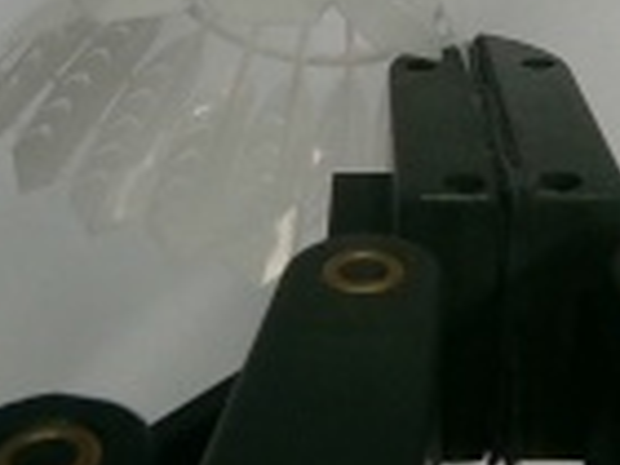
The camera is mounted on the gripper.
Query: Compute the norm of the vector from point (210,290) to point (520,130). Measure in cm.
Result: 11.6 cm.
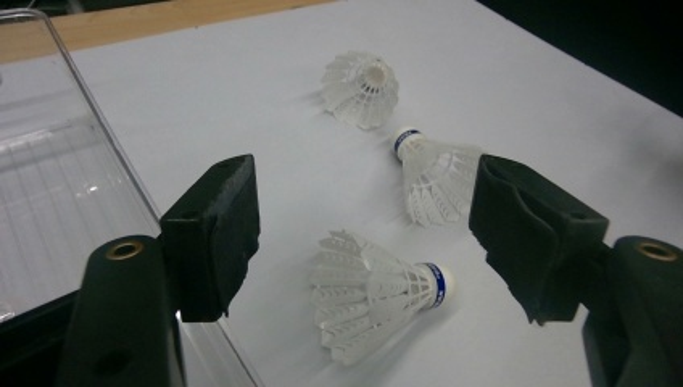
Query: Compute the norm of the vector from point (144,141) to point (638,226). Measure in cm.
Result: 39.5 cm.
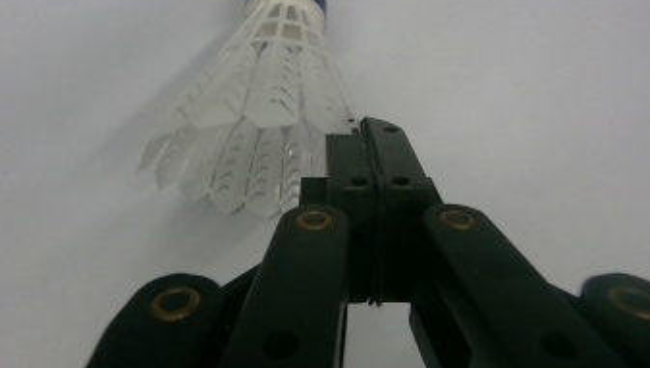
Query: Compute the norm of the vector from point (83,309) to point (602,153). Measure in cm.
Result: 19.9 cm.
